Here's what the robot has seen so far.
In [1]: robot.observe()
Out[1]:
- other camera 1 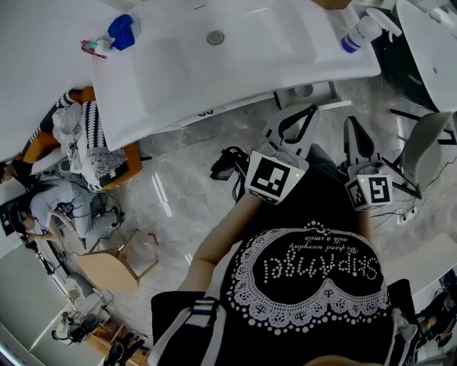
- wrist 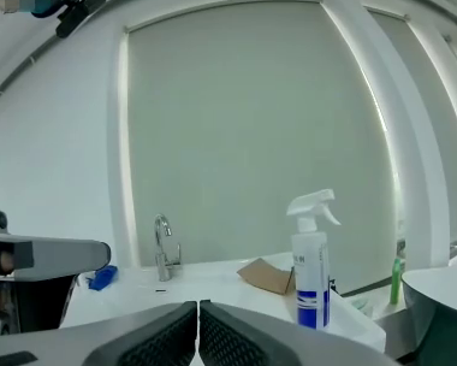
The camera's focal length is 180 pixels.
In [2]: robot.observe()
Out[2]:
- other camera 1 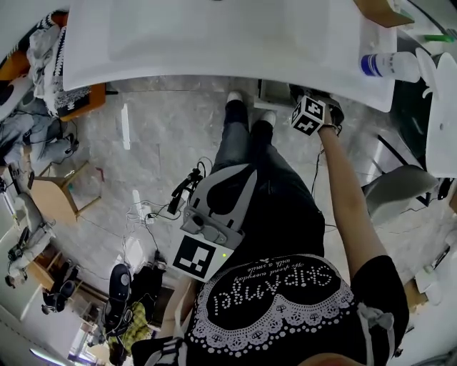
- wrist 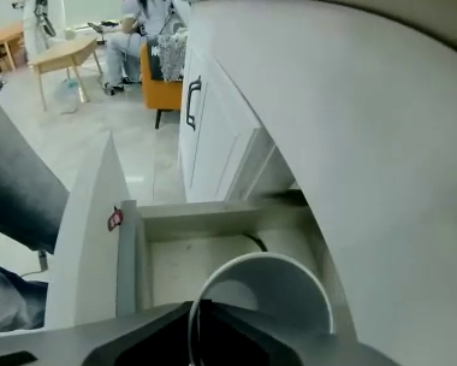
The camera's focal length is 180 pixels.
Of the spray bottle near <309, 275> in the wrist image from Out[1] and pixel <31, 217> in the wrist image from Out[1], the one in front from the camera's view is the spray bottle near <309, 275> in the wrist image from Out[1].
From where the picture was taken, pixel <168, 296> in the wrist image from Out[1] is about 51 centimeters away.
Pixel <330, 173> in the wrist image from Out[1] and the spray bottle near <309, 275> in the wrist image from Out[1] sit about 83 centimeters from each other.
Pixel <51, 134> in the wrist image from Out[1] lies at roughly 83 centimeters from the camera.
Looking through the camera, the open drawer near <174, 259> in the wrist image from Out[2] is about 18 centimeters away.
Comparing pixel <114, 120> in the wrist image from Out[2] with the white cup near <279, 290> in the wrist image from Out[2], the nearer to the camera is the white cup near <279, 290> in the wrist image from Out[2].
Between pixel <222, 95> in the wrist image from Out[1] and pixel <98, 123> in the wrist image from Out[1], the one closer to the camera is pixel <98, 123> in the wrist image from Out[1].
